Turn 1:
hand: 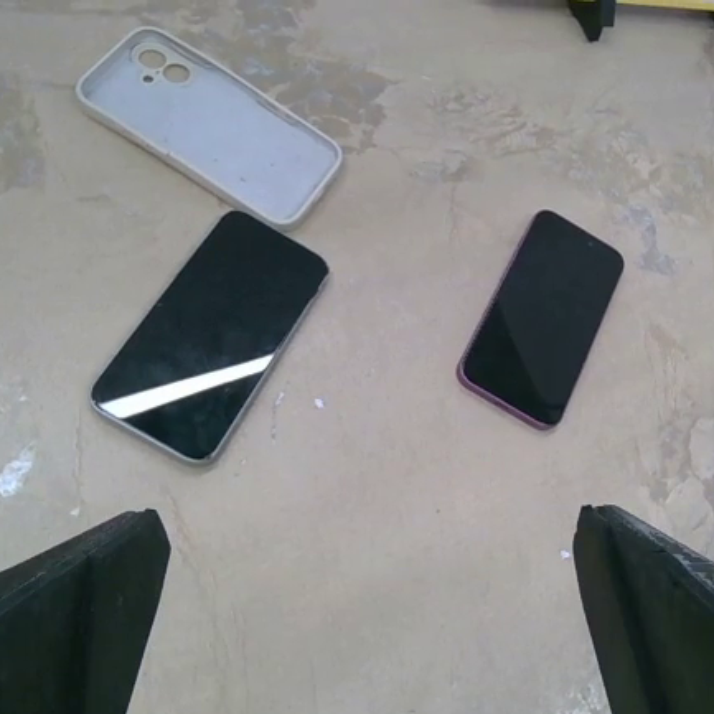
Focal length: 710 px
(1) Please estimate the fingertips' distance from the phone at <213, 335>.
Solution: ~10.3 in
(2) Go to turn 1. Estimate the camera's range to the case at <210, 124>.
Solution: ~17.0 in
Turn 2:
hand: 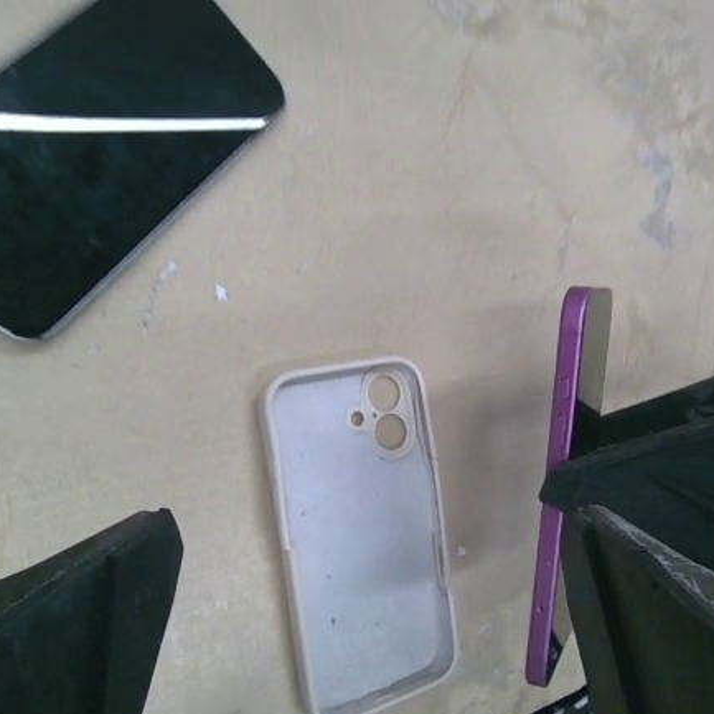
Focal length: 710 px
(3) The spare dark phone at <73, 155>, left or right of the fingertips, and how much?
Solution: left 4.3 in
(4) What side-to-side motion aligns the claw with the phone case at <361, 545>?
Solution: left 0.5 in
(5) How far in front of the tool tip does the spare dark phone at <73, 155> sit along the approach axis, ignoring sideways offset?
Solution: ~5.7 in
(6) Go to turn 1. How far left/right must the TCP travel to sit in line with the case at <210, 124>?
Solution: left 4.5 in
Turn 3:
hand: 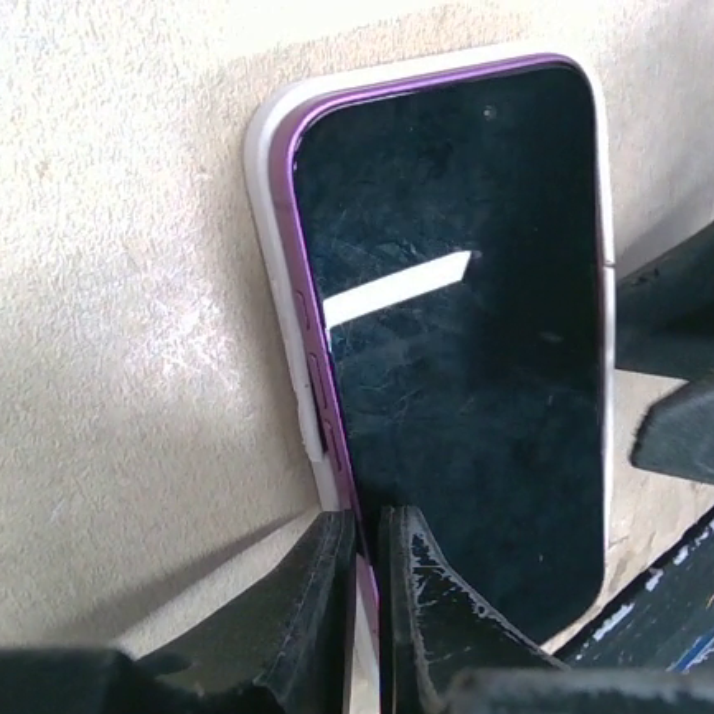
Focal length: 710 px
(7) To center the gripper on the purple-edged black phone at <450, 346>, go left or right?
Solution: right
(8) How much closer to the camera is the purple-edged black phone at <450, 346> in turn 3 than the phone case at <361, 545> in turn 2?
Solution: 6.7 in
